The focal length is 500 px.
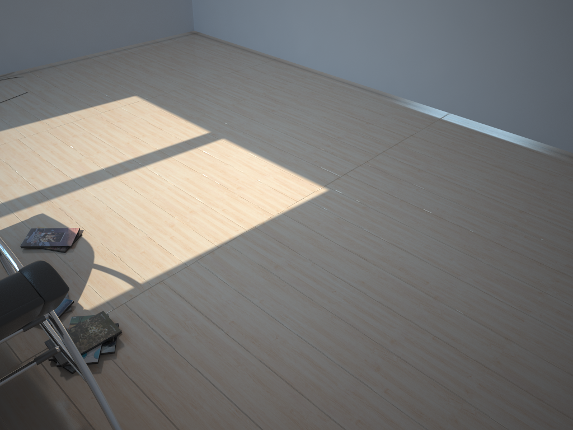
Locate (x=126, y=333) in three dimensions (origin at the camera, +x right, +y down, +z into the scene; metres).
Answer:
(-0.83, 0.62, 2.57)

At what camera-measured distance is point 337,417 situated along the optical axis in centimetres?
221

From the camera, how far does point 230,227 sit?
335 centimetres

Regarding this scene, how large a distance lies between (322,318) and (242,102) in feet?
10.0

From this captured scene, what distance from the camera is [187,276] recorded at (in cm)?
294

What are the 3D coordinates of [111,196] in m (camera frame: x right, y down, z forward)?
(-1.28, -0.13, 3.62)

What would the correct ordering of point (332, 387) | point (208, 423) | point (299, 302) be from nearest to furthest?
point (208, 423)
point (332, 387)
point (299, 302)

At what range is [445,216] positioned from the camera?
3504 millimetres

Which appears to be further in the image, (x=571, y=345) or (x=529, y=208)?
(x=529, y=208)

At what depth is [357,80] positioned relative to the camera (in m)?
5.51

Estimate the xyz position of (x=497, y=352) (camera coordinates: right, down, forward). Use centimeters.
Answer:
(107, 70, 253)

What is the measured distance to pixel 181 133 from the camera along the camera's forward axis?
4.49 m

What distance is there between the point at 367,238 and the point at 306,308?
0.77 meters

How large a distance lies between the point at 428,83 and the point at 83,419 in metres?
4.21

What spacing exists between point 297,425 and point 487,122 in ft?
11.8

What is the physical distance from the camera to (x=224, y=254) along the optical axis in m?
3.11

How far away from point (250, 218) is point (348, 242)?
2.30 feet

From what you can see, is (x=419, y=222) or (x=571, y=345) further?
(x=419, y=222)

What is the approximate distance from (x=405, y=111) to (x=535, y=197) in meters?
1.70

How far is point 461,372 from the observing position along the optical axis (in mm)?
2422

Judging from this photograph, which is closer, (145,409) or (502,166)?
(145,409)

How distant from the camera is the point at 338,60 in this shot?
5579 mm

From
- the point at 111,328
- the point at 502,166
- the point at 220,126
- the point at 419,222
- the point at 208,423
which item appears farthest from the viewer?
the point at 220,126
